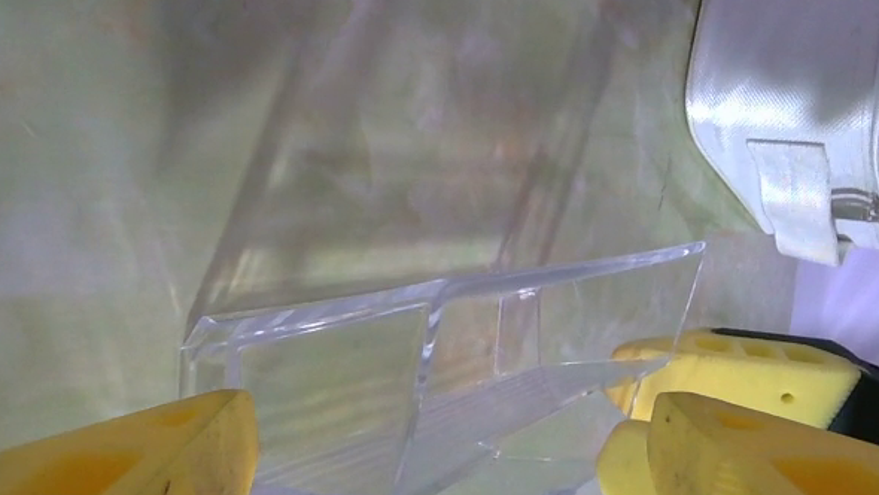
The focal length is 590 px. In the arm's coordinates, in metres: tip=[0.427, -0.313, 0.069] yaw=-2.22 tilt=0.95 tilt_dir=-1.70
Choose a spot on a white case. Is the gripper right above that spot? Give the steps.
White case: at (805, 97)
Spot straight below the gripper: (273, 321)
Error right in the picture: about 0.234 m
Error up in the picture: about 0.062 m
Picture right, in the arm's axes = (cos(yaw), sin(yaw)) = (cos(-2.22), sin(-2.22)) = (-0.605, -0.797)
Picture up, in the arm's axes = (-sin(yaw), cos(yaw)) = (0.797, -0.605)
Move = error right * picture right + error up * picture up = 0.234 * (-0.605, -0.797) + 0.062 * (0.797, -0.605) = (-0.092, -0.224) m
Goal = tip + move = (0.427, -0.313) + (-0.092, -0.224) = (0.335, -0.537) m
Length of the move = sqrt((-0.092)^2 + (-0.224)^2) = 0.242 m
Lined up (within 0.02 m)? 0.242 >= 0.02, so no
